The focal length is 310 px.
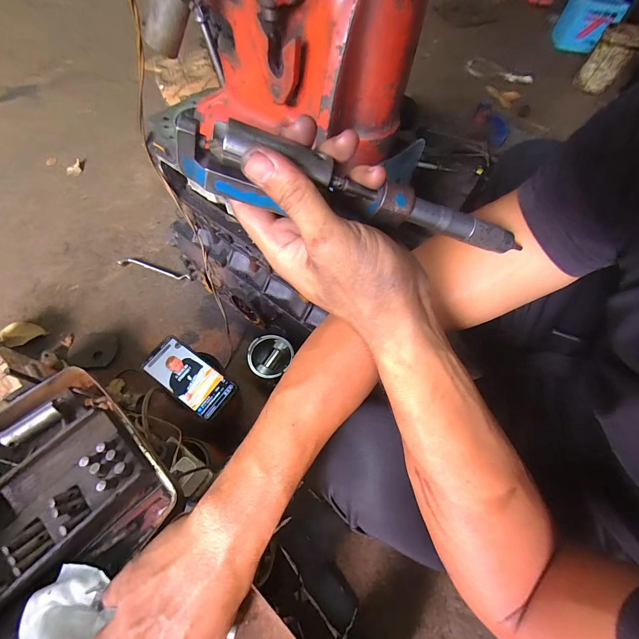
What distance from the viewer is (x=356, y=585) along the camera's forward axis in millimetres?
572

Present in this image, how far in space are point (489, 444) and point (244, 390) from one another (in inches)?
23.40

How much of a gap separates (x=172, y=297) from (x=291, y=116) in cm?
63.1

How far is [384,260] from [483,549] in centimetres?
19.6

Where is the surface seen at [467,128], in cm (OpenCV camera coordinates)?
(44.4, -57.4, 91.7)

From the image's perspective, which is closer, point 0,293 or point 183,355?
point 183,355

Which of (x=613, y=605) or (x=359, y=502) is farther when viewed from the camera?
(x=359, y=502)

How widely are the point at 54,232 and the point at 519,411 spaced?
125.1cm

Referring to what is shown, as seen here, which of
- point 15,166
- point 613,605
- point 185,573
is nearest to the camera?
point 613,605

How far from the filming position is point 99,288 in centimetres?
86.3

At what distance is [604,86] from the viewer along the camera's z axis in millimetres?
1310

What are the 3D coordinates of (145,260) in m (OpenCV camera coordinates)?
(-0.518, -0.176, 0.908)

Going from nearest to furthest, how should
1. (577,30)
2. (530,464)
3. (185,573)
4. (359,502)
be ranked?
1. (185,573)
2. (359,502)
3. (530,464)
4. (577,30)

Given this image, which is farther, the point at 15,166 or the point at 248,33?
the point at 15,166

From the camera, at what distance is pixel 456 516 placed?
0.658 feet

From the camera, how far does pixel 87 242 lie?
92.1 cm

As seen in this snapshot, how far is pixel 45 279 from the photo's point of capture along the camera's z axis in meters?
0.86

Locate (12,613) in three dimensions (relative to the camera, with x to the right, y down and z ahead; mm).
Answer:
(-254, 244, 253)

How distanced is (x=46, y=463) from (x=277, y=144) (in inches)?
14.61

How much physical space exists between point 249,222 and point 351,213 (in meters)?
0.06

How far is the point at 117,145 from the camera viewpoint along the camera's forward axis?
3.757 ft

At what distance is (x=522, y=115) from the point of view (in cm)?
130.9

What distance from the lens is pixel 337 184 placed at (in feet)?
0.57
